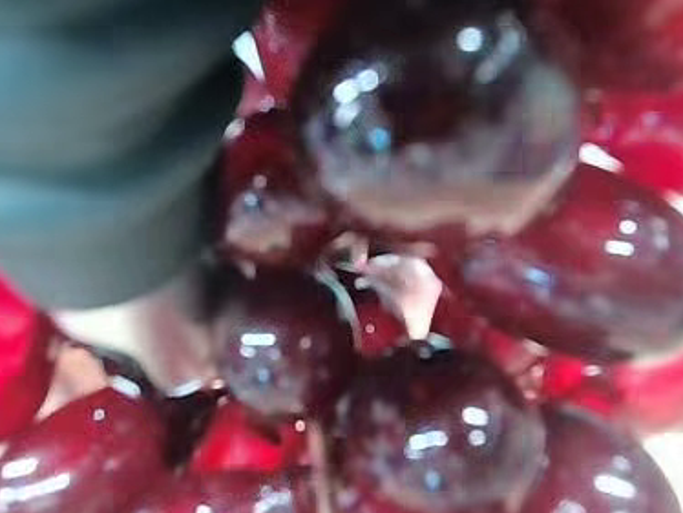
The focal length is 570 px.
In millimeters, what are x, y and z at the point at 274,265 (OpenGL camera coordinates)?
(-9, -1, -79)

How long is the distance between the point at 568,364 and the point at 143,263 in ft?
0.24

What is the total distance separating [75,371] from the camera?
0.289ft

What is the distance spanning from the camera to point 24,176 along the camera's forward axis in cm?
4.9

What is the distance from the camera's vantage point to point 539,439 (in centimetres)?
7.8

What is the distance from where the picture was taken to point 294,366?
3.03 inches

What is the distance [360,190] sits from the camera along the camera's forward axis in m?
0.06

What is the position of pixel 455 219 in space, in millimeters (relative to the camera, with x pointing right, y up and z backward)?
(12, 4, -63)

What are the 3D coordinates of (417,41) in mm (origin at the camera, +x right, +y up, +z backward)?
(7, 21, -56)

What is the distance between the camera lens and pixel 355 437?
0.08 meters

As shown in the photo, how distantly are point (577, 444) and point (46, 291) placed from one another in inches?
2.84

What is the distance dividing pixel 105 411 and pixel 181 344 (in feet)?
0.06

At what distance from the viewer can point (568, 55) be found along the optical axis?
0.06m

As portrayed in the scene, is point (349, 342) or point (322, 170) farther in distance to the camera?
point (349, 342)

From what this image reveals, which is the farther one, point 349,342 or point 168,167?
point 349,342

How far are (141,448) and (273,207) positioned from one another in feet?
0.14

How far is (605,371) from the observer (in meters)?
0.10

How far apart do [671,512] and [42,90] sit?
90 millimetres

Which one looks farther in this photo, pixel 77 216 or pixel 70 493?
pixel 70 493

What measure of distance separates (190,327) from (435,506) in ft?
0.13

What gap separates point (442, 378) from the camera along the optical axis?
7.6 centimetres
